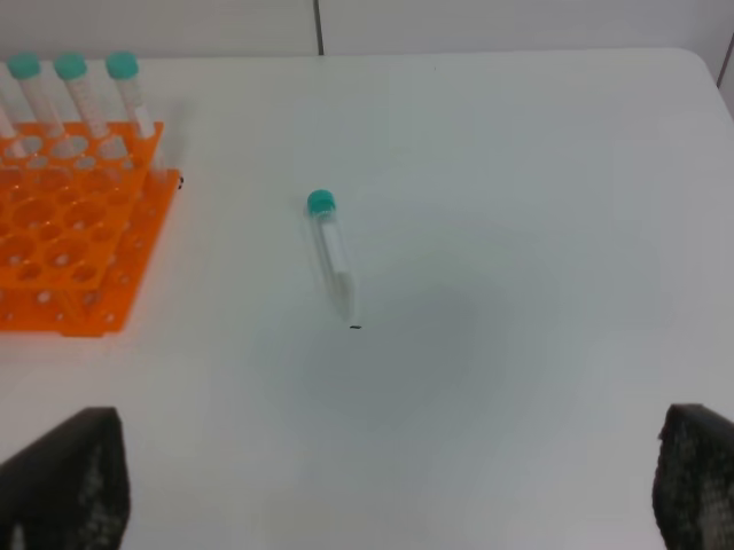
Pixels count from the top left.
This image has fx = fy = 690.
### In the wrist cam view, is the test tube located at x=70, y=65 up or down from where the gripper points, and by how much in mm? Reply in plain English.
According to the wrist camera, the test tube located at x=70, y=65 sits relative to the claw's center line at 27 millimetres up.

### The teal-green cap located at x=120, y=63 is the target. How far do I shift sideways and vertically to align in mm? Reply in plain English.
In the plane perpendicular to the gripper's axis, the tool must move to align with the teal-green cap located at x=120, y=63 by 171 millimetres left and 28 millimetres up.

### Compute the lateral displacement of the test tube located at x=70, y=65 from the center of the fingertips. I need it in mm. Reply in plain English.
Relative to the jaws, the side-to-side position of the test tube located at x=70, y=65 is 204 millimetres left.

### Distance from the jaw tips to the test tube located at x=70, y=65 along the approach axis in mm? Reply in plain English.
Depth-wise, along the approach, the test tube located at x=70, y=65 lies in front of the fingers by 398 millimetres.

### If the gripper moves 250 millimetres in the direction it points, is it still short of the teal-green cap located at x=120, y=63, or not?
yep

